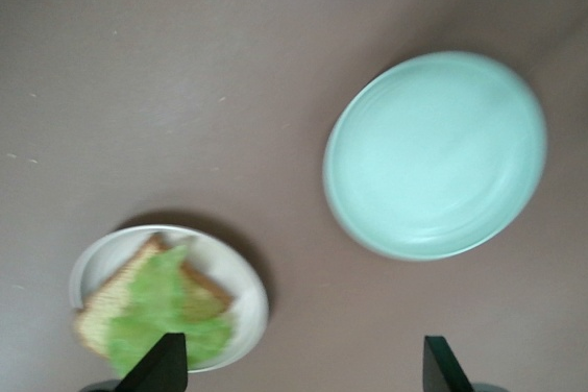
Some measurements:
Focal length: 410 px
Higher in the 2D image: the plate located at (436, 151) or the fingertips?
The plate located at (436, 151).
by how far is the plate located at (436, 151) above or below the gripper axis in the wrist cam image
Up by 3.0 inches.
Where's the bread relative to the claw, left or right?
Left.
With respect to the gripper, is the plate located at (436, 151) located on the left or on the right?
Right.
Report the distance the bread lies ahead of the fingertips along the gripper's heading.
Approx. 9.6 inches.
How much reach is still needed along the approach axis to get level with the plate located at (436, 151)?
Approx. 9.0 inches.
